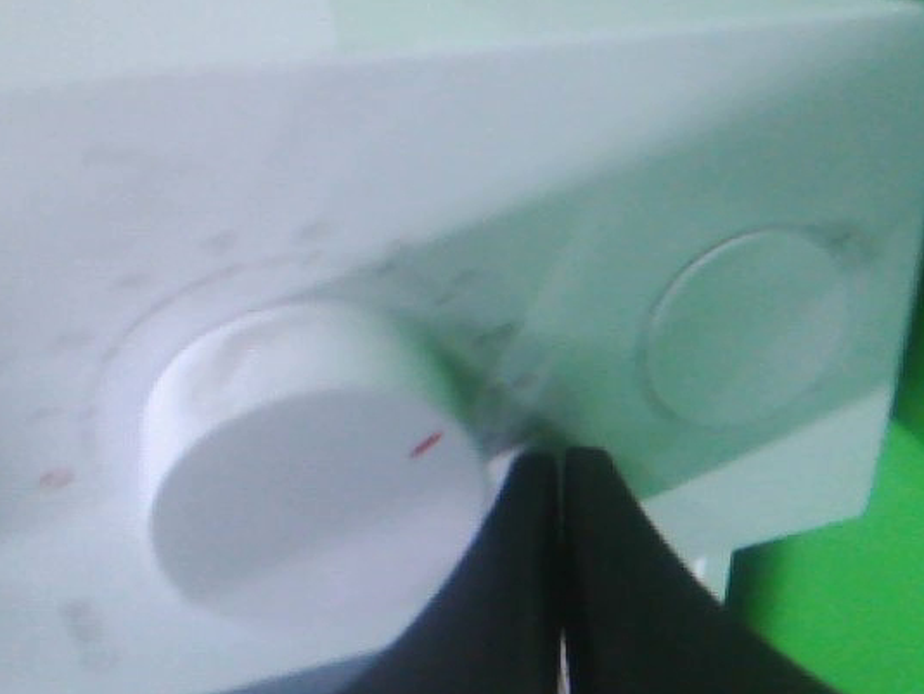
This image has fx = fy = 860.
Suppose something hits the round button at (748, 326) on the side opposite the white round plastic knob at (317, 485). Does the round button at (748, 326) move left or right in the image? Answer in JSON. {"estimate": "left"}
Would 'it's to the left of the white round plastic knob' be a correct hint for locating the round button at (748, 326) in this photo? Answer in JSON. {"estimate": "no"}
Reading the picture as a north-up map, is the white round plastic knob further south than the round button at (748, 326)? Answer in JSON. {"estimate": "yes"}
